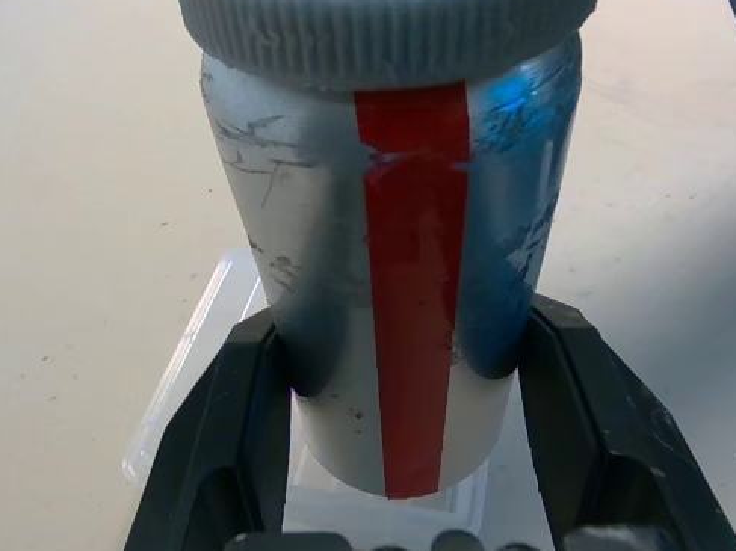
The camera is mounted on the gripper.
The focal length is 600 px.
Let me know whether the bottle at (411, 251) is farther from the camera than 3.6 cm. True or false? true
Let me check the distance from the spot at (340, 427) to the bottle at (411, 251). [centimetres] ~5.3 cm
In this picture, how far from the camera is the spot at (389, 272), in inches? About 3.6 in from the camera.
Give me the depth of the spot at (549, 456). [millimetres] About 108 mm from the camera.
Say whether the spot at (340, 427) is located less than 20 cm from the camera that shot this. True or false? true
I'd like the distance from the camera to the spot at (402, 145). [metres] It's 0.077 m away.
